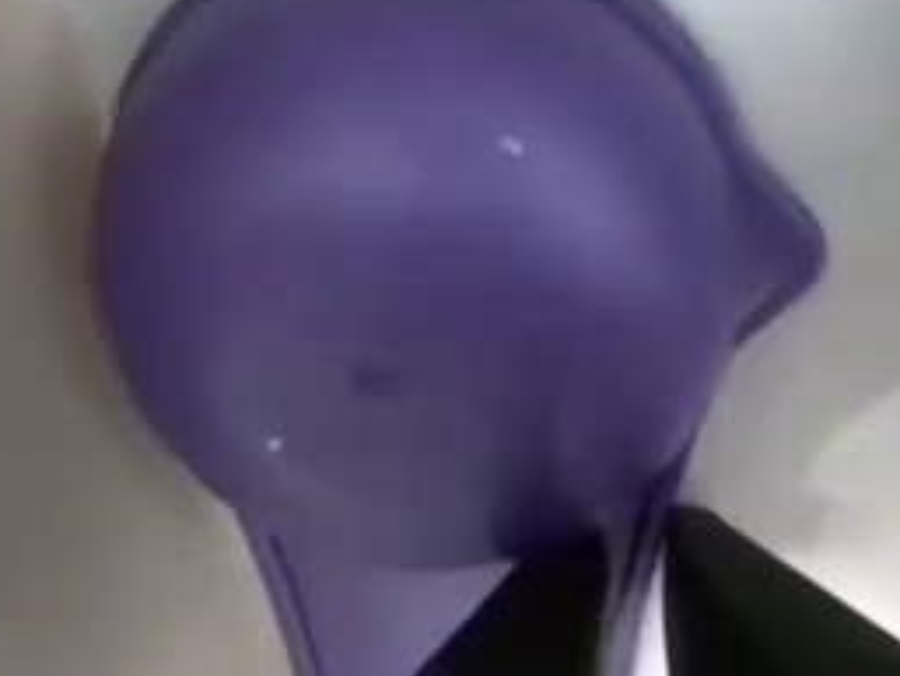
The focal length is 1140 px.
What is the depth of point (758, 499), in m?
0.104
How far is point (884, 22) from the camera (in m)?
0.082
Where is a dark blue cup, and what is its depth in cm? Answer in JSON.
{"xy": [411, 250], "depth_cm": 8.4}
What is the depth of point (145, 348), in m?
0.092
